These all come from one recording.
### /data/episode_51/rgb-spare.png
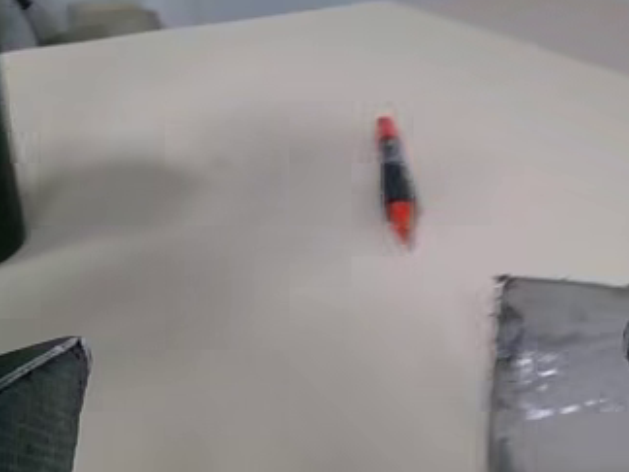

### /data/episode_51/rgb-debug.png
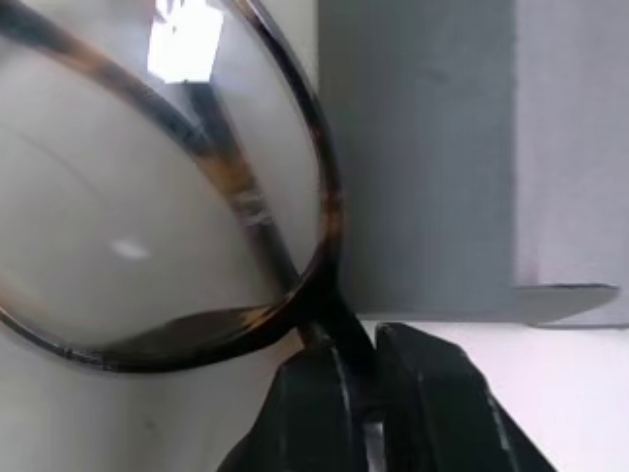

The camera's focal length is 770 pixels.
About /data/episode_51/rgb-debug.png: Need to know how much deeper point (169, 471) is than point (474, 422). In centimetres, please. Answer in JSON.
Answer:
{"estimate_cm": 3.2}
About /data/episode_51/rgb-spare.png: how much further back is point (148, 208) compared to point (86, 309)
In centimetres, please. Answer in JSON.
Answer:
{"estimate_cm": 7.5}
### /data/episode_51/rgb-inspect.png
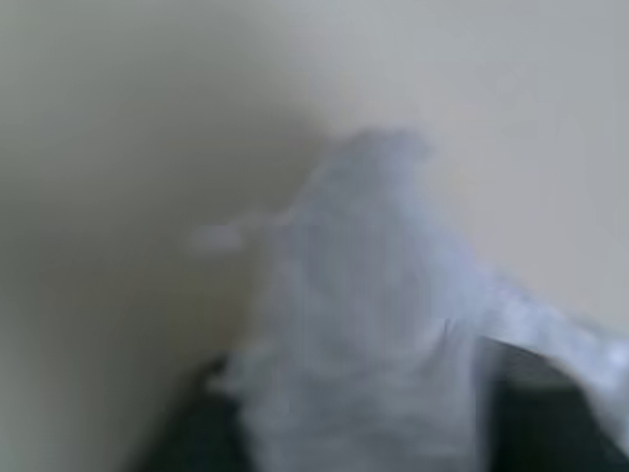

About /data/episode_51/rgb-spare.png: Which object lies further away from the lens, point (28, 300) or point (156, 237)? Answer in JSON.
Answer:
{"estimate": "point (156, 237)"}
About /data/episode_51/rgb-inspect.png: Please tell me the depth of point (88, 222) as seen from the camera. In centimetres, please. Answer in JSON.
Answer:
{"estimate_cm": 9.6}
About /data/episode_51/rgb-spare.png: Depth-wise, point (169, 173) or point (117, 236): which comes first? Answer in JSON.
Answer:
{"estimate": "point (117, 236)"}
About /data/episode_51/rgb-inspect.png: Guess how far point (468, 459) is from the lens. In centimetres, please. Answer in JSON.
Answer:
{"estimate_cm": 6.6}
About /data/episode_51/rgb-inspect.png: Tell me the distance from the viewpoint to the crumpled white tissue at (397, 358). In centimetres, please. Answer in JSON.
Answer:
{"estimate_cm": 6.7}
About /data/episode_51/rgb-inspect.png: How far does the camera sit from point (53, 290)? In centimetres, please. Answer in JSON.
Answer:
{"estimate_cm": 9.0}
